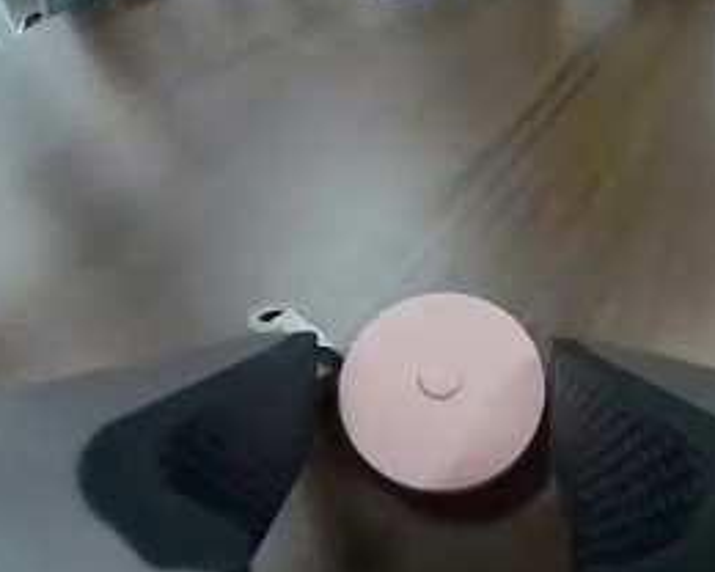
Which of the spot at column 661, row 86 and the spot at column 276, row 474 is at the front, depth-wise? The spot at column 276, row 474.
The spot at column 545, row 4 from the spot at column 276, row 474, distance? 33.3 cm.
Find the distance between the spot at column 691, row 191 and the spot at column 383, row 268. 12.4 cm.
Who's closer to the camera, the spot at column 545, row 4 or the spot at column 383, row 268? The spot at column 383, row 268.
What's the camera depth reading for the spot at column 463, row 246? 14.2 cm.
Can you measure the spot at column 460, row 243 to the spot at column 661, row 86? 15.1 cm.
Estimate how far from the lens the spot at column 460, row 243 is. 14.3 cm.
Tell me the distance from the camera to the spot at column 691, row 191. 12.7 cm.
